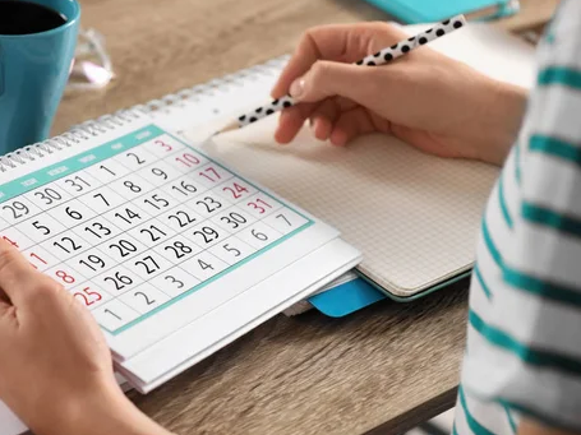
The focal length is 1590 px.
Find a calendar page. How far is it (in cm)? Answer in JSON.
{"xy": [142, 231], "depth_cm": 78.9}
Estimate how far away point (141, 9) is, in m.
1.04
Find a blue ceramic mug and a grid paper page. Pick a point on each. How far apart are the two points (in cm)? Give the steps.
Blue ceramic mug: at (3, 65), depth: about 83.5 cm
Grid paper page: at (373, 198), depth: about 85.2 cm
Offset across the image: about 20.8 cm
Depth offset = 85.2 - 83.5 = 1.7 cm
Straight-line distance = sqrt(offset across the image^2 + depth offset^2) = sqrt(20.8^2 + 1.7^2) = 20.9 cm
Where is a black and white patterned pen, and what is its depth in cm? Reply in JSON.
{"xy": [368, 61], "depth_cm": 89.1}
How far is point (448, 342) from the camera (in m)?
0.78
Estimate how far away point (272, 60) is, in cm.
99.6
